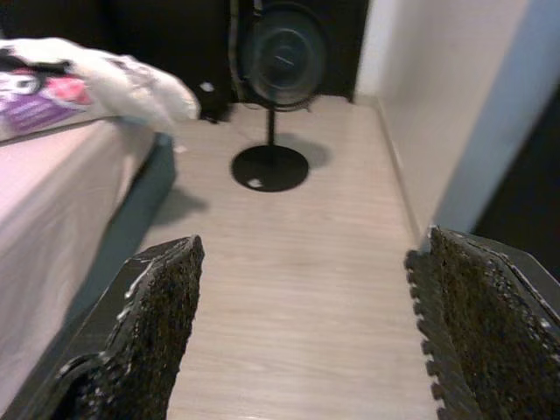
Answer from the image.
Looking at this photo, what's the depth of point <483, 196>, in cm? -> about 95.3 cm
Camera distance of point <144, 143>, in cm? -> about 102.2 cm
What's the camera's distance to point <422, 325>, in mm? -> about 917 mm
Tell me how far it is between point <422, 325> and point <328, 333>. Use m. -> about 0.245 m
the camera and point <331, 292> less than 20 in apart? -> nope
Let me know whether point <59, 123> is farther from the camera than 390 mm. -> yep
